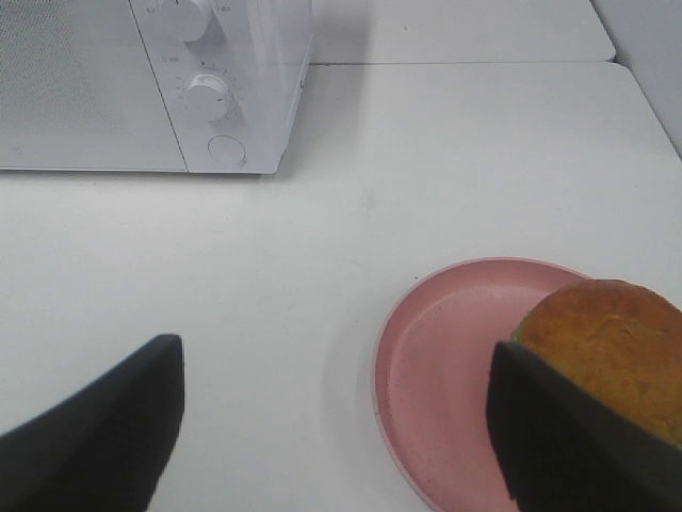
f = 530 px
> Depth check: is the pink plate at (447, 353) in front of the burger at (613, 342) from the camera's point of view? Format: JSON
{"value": false}
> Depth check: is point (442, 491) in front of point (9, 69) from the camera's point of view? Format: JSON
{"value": true}
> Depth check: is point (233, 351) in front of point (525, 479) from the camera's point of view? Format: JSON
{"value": false}
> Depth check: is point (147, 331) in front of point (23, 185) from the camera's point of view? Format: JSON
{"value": true}
